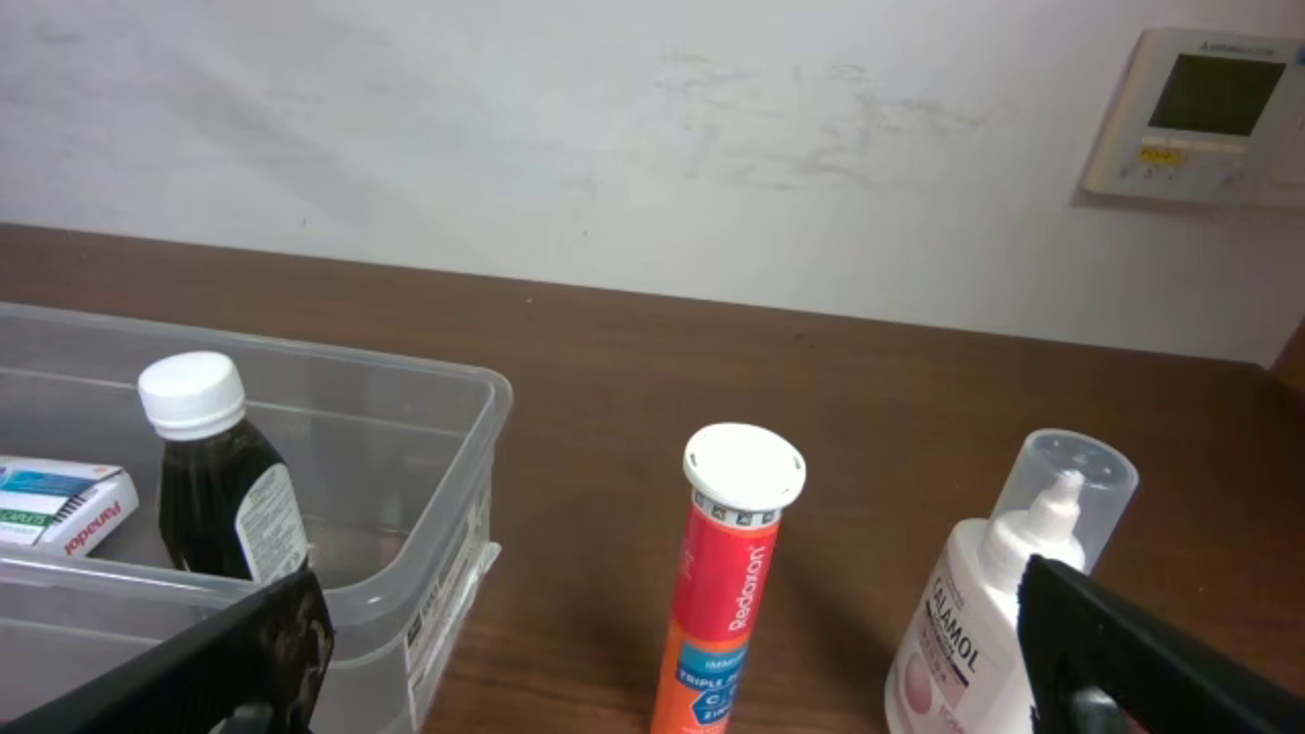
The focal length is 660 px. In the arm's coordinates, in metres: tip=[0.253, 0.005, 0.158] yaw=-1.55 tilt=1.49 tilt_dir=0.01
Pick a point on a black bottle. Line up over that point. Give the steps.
Black bottle: at (229, 508)
Where the gripper would land: below the image
Error right in the image ≈ -0.147 m
Error up in the image ≈ 0.121 m
Image right, in the arm's axes = (cos(yaw), sin(yaw)) = (cos(-1.55), sin(-1.55)) = (0.021, -1.000)
Image up, in the arm's axes = (-sin(yaw), cos(yaw)) = (1.000, 0.021)
Move = error right × image right + error up × image up = -0.147 × (0.021, -1.000) + 0.121 × (1.000, 0.021) = (0.118, 0.150) m
Target = tip + move = (0.253, 0.005) + (0.118, 0.150) = (0.371, 0.155) m
Length of the move = √(0.118² + 0.150²) = 0.191 m
Lined up to begin with (within 0.02 m)? 0.191 ≥ 0.02, so no
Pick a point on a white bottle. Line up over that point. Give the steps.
White bottle: at (959, 692)
Where the gripper would land: below the image
Error right in the image ≈ 0.116 m
Error up in the image ≈ 0.073 m
Image right, in the arm's axes = (cos(yaw), sin(yaw)) = (cos(-1.55), sin(-1.55)) = (0.021, -1.000)
Image up, in the arm's axes = (-sin(yaw), cos(yaw)) = (1.000, 0.021)
Move = error right × image right + error up × image up = 0.116 × (0.021, -1.000) + 0.073 × (1.000, 0.021) = (0.075, -0.114) m
Target = tip + move = (0.253, 0.005) + (0.075, -0.114) = (0.328, -0.109) m
Length of the move = √(0.075² + (-0.114)²) = 0.136 m
Lined up to begin with (within 0.02 m)? 0.136 ≥ 0.02, so no
